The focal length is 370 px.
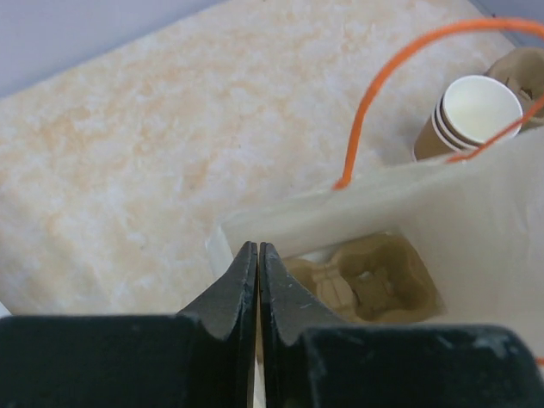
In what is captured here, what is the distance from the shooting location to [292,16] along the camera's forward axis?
1.969ft

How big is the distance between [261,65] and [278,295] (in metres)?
0.526

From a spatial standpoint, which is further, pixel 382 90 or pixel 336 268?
pixel 382 90

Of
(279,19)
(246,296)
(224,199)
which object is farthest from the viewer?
(279,19)

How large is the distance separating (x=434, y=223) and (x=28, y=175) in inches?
19.79

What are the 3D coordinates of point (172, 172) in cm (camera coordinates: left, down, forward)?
(13.5, -4.2, 49.8)

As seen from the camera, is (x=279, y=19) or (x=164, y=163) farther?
(x=279, y=19)

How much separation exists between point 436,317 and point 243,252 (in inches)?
14.12

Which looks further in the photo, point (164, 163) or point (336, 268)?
point (164, 163)

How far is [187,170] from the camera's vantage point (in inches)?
19.71

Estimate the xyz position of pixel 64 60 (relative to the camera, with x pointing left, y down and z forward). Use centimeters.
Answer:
(30.8, -21.3, 53.8)

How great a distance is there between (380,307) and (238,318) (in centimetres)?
40.5

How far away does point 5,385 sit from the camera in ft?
0.096

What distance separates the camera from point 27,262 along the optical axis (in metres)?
0.447

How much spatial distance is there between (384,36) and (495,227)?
1.367 feet

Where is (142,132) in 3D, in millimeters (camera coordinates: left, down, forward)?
(182, -100, 515)

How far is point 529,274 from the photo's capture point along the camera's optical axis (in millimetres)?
276

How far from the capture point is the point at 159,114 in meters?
0.526

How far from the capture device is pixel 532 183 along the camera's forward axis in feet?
0.808

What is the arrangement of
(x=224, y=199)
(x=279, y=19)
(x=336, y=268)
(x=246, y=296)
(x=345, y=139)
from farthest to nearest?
(x=279, y=19)
(x=345, y=139)
(x=224, y=199)
(x=336, y=268)
(x=246, y=296)

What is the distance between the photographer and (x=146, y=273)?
45.1 cm

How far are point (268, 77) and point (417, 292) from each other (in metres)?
0.360

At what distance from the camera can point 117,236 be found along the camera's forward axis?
465 millimetres
